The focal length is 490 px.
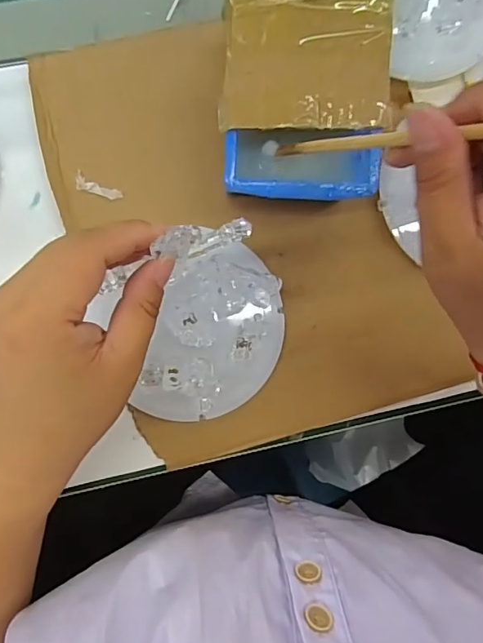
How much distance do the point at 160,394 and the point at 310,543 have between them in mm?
131

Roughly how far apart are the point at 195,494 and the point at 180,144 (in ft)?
1.03

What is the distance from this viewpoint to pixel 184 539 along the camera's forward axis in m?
0.27

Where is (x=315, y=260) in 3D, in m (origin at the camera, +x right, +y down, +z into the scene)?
(0.052, -0.042, 0.357)

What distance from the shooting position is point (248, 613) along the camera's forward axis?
0.22 m

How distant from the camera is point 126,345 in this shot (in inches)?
8.54

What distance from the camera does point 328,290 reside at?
35.5 cm

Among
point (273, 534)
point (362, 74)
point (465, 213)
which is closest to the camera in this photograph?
point (465, 213)

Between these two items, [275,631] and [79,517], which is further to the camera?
[79,517]

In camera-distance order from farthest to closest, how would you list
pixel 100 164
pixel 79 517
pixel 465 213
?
pixel 79 517, pixel 100 164, pixel 465 213

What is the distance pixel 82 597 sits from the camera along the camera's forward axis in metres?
0.23

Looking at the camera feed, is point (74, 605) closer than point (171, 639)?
No

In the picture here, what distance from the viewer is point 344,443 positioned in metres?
0.92

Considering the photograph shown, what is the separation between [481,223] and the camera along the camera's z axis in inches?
7.79

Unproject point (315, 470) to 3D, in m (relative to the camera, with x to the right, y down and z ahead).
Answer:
(0.155, 0.315, 1.024)

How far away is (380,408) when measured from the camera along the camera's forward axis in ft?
1.19

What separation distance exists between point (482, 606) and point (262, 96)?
0.29 m

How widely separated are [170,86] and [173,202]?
0.08 m

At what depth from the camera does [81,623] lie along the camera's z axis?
21.4cm

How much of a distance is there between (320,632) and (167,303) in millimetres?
201

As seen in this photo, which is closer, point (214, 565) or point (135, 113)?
point (214, 565)

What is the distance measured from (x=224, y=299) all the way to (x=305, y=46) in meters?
0.16

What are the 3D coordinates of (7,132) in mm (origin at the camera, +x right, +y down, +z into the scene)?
(-159, -127, 332)
